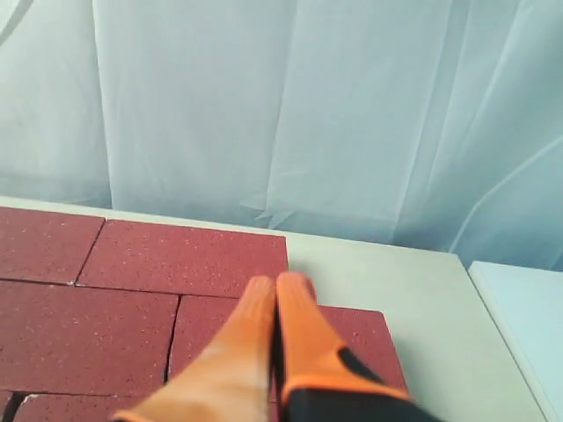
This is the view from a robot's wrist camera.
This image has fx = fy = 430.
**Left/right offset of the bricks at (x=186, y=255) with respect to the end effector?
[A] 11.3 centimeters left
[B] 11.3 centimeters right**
A

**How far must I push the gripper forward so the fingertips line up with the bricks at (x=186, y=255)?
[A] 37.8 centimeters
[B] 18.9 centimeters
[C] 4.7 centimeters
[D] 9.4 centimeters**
A

